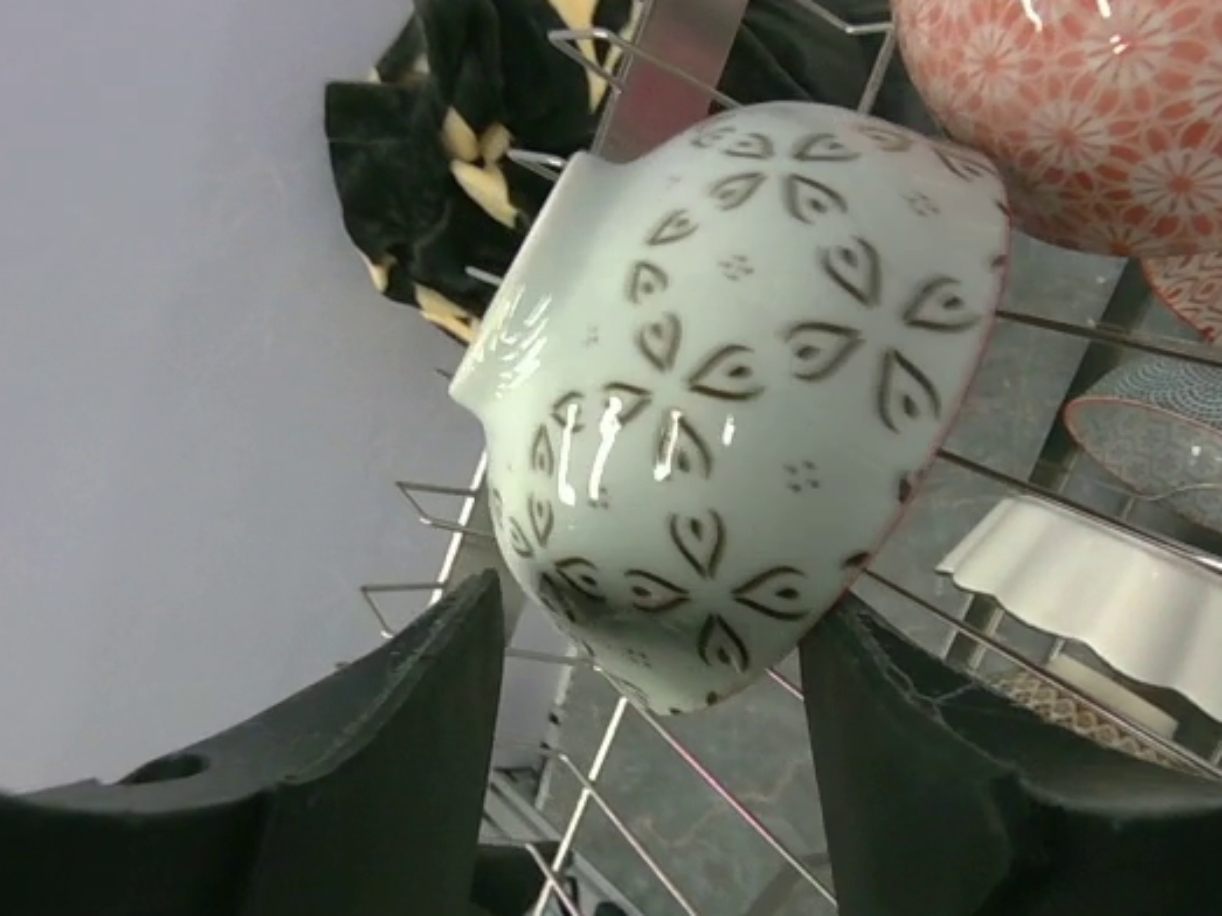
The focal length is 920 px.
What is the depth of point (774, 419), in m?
0.114
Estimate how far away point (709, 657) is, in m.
0.131
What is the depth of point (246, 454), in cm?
71.8
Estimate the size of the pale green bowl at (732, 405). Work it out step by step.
True span ≈ 8.9 cm
Opposite edges: (575, 641), (855, 113)
Span in the image = √((855 − 575)² + (641 − 113)²) = 598 px
